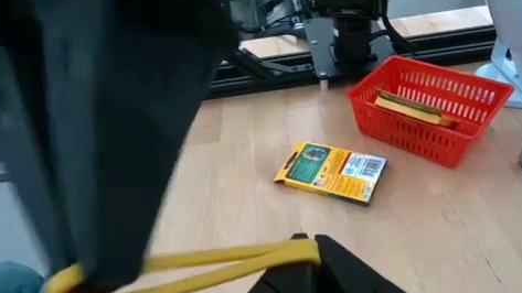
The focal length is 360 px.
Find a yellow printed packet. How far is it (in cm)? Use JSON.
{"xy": [332, 171], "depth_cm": 40.4}
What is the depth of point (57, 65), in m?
0.07
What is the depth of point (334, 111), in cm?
49.8
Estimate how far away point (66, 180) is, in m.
0.07
